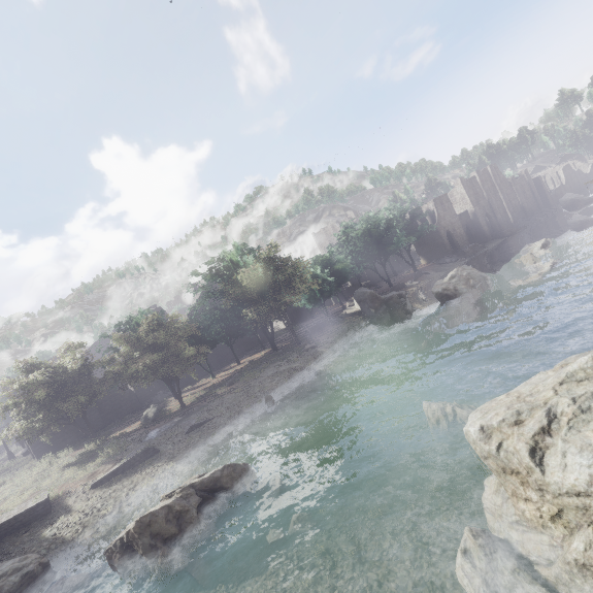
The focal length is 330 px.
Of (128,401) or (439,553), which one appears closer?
(439,553)

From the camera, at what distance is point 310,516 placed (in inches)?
467

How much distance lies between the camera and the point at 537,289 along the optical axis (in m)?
27.7

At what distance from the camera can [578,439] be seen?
6725mm

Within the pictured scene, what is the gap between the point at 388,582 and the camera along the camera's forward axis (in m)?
8.73

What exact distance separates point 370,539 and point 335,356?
1923 cm

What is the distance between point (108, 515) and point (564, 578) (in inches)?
727

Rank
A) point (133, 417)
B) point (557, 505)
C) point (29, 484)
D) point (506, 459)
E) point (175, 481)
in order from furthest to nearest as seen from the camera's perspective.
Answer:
point (133, 417) → point (29, 484) → point (175, 481) → point (506, 459) → point (557, 505)

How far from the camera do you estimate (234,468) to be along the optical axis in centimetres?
1422

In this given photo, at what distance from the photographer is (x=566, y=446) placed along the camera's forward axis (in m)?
6.76

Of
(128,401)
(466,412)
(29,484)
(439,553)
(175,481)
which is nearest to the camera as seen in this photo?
(439,553)

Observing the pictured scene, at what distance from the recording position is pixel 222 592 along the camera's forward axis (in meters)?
10.2

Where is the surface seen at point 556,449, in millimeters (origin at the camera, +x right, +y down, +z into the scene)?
(5203, 3079, 6835)

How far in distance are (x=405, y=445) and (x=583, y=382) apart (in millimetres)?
8070

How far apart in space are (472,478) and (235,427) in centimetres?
1466

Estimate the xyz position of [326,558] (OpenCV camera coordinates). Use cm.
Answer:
(89, 798, 1003)

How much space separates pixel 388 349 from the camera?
27.8 m

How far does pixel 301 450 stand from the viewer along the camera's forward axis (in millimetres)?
17146

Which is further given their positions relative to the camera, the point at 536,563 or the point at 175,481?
the point at 175,481

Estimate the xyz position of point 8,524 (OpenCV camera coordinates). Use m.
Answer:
(-14.89, 11.80, 16.37)

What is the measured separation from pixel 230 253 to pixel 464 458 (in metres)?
28.2

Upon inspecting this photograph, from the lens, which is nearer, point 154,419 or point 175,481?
point 175,481

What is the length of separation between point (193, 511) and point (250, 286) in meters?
21.7
